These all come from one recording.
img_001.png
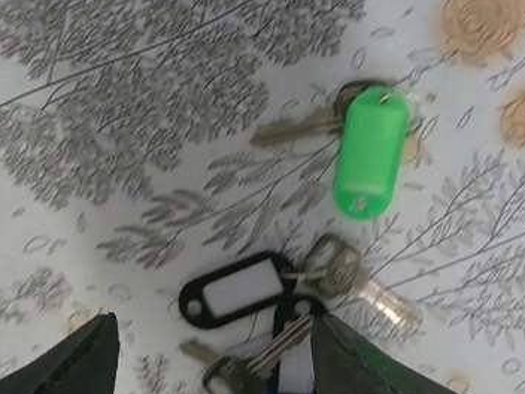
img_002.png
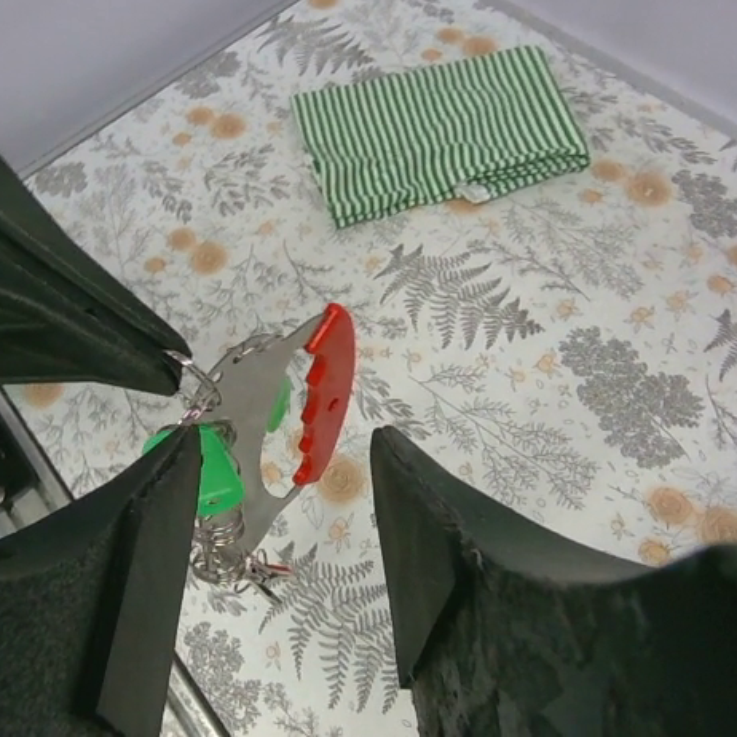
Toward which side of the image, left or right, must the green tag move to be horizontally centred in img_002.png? Right
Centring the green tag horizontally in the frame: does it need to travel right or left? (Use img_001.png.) Left
